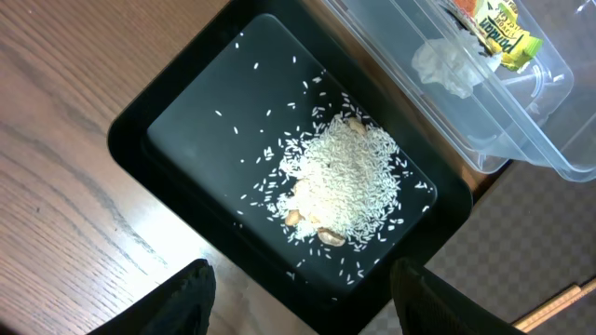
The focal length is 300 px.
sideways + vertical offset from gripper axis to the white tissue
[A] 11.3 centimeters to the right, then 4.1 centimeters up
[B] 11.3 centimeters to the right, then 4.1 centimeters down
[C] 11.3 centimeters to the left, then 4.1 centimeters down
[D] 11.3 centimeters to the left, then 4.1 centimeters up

[A] 11.3 centimeters to the right, then 4.1 centimeters up

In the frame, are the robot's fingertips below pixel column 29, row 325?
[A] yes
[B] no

[B] no

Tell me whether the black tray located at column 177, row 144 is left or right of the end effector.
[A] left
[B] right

[A] left

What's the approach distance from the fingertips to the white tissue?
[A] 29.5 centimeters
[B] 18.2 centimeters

[B] 18.2 centimeters

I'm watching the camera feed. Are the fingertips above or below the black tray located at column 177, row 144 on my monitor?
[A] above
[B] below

[B] below

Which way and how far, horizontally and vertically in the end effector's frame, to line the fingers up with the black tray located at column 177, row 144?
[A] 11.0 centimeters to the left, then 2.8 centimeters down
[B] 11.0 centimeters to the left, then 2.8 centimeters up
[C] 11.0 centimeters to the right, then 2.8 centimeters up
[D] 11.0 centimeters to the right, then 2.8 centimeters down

[A] 11.0 centimeters to the left, then 2.8 centimeters down

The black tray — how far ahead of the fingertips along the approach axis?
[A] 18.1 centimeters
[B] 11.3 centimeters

[A] 18.1 centimeters

